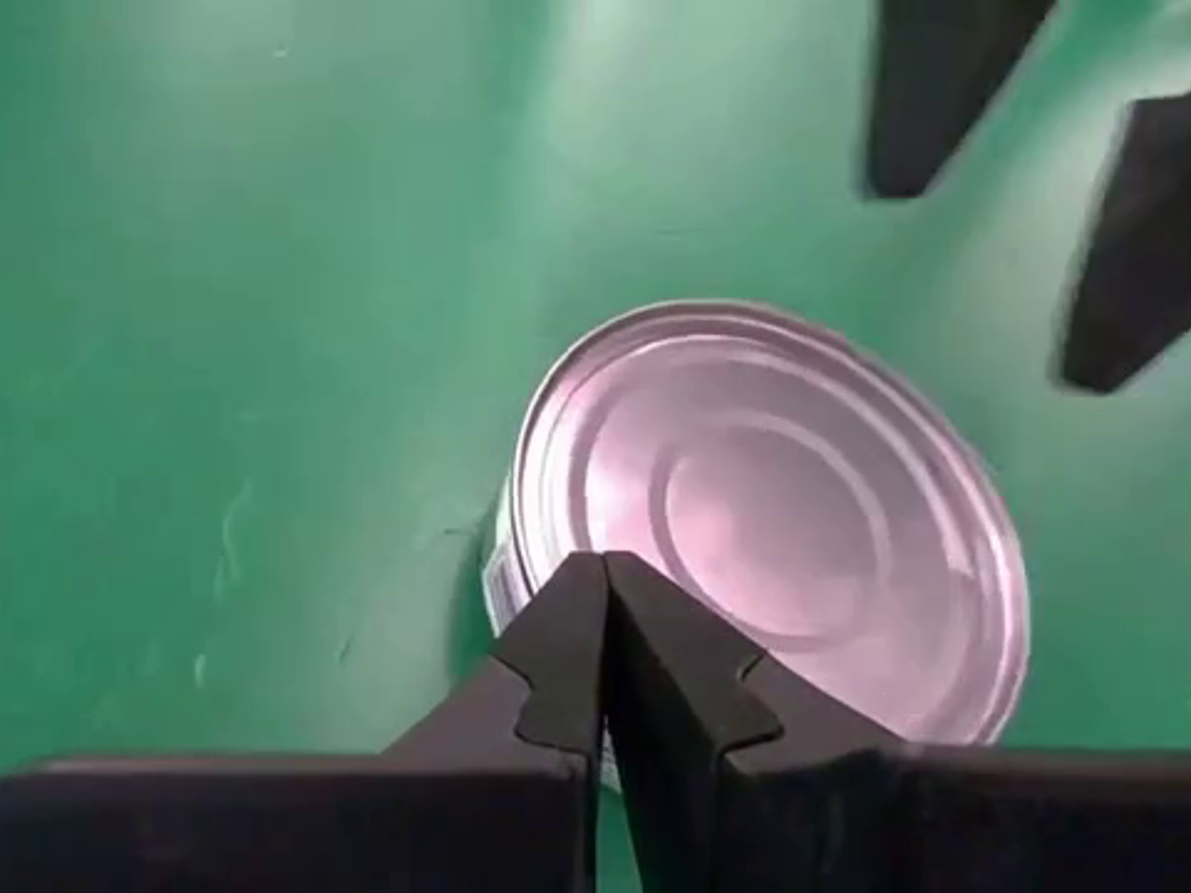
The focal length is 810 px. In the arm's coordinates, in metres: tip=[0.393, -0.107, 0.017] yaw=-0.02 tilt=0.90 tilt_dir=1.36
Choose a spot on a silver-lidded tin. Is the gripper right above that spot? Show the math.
Silver-lidded tin: pixel (735, 455)
Where the gripper would land: (559, 653)
Offset right in the picture ≈ 0.021 m
Offset up in the picture ≈ 0.022 m
Picture right, in the arm's axes = (cos(yaw), sin(yaw)) = (cos(-0.02), sin(-0.02)) = (1.000, -0.020)
Picture up, in the arm's axes = (-sin(yaw), cos(yaw)) = (0.020, 1.000)
Move = offset right × picture right + offset up × picture up = 0.021 × (1.000, -0.020) + 0.022 × (0.020, 1.000) = (0.021, 0.022) m
Target = tip + move = (0.393, -0.107) + (0.021, 0.022) = (0.414, -0.085) m
Length of the move = √(0.021² + 0.022²) = 0.030 m
Lined up (within 0.02 m)? 0.030 ≥ 0.02, so no
